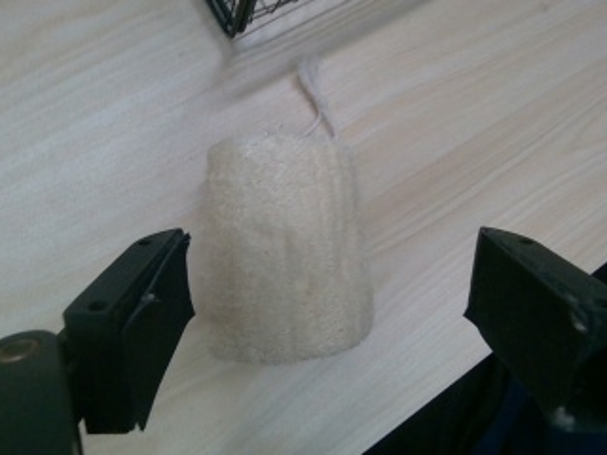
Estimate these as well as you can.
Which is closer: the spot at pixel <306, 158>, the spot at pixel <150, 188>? the spot at pixel <306, 158>
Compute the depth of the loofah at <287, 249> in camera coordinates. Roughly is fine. 5 inches
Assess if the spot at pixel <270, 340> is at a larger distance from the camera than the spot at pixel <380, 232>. no
